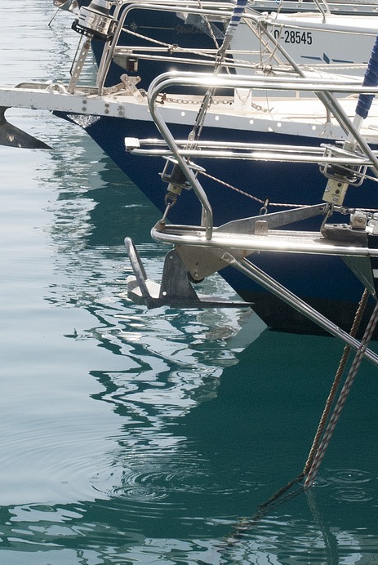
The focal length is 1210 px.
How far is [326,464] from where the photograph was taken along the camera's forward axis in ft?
19.6

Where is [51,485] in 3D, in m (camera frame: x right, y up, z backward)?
(-0.65, -0.95, -5.78)

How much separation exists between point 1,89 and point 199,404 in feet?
7.83

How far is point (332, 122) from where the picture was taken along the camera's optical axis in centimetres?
709

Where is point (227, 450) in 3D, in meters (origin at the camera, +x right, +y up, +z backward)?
(0.19, -0.84, -6.13)

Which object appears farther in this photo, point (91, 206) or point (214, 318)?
point (91, 206)

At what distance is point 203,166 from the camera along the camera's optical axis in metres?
7.13

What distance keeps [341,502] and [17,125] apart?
951 cm

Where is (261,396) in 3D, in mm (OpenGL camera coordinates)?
(408, -637, -6844)

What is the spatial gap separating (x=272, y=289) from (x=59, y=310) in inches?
140

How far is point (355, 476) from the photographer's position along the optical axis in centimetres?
584

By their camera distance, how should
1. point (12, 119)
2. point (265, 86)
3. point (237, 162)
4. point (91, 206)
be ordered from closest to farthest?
point (265, 86) → point (237, 162) → point (91, 206) → point (12, 119)

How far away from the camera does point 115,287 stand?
8.76m

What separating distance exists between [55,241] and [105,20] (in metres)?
2.23

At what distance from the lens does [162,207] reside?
26.4 feet

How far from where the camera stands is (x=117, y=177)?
1201cm

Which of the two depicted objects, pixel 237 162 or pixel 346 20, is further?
pixel 346 20

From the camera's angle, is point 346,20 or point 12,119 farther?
point 12,119

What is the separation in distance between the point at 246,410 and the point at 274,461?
709mm

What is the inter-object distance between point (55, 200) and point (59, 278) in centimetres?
241

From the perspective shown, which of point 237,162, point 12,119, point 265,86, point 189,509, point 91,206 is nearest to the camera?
point 265,86

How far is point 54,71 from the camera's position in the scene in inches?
690

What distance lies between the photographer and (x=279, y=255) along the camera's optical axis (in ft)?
23.0
